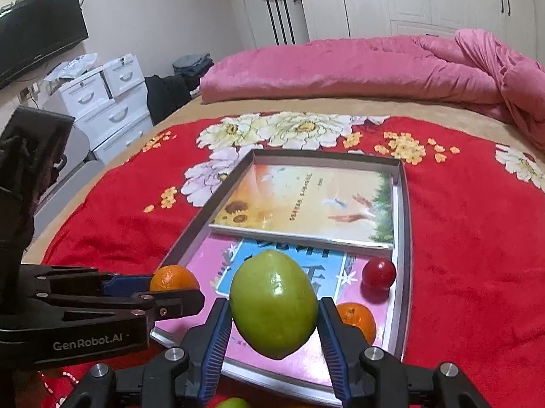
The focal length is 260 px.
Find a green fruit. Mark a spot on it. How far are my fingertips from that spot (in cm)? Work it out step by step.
Where the fingertips would meet: at (277, 309), depth: about 12.9 cm
Green fruit: at (272, 297), depth: about 10.1 cm
Ahead = object depth - fingertip depth = 10.1 - 12.9 = -2.8 cm
Right of the fingertips: about -0.2 cm
Down from the fingertips: about -1.3 cm
Distance = sqrt(ahead^2 + right^2 + down^2) = sqrt((-2.8)^2 + (-0.2)^2 + (-1.3)^2) = 3.1 cm
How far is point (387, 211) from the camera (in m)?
0.273
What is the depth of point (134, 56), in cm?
109.0
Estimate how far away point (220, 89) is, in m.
0.702
